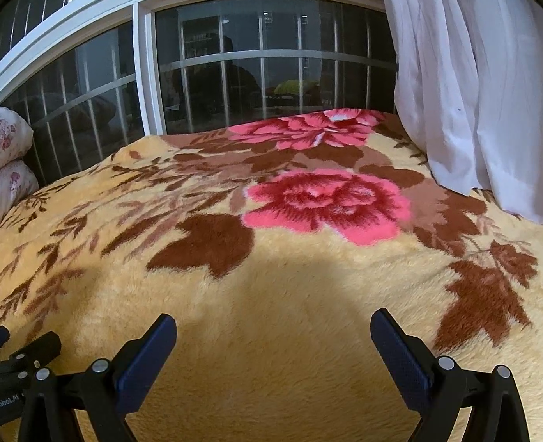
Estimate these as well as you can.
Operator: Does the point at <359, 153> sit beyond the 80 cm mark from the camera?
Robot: no
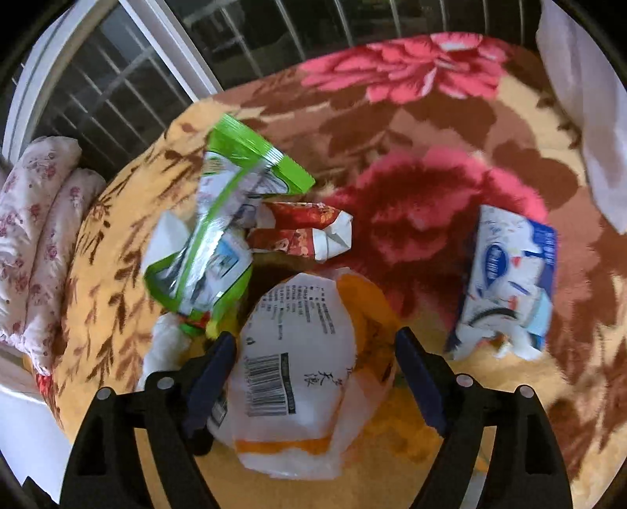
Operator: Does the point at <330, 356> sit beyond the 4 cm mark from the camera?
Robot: yes
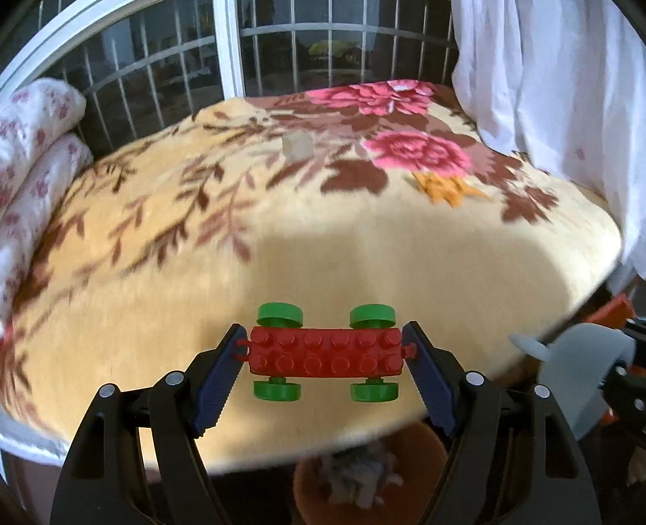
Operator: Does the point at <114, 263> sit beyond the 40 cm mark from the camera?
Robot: no
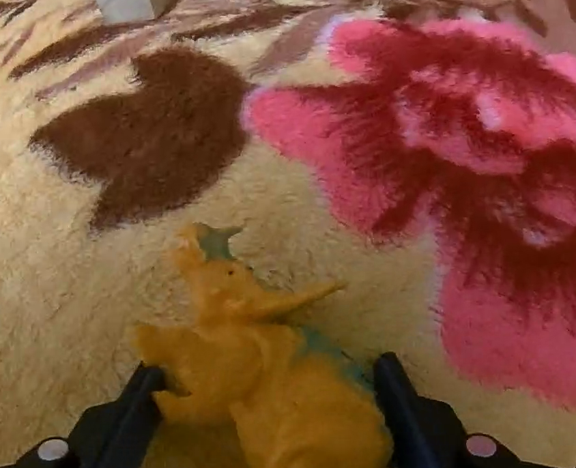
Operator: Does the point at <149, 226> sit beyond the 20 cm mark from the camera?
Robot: no
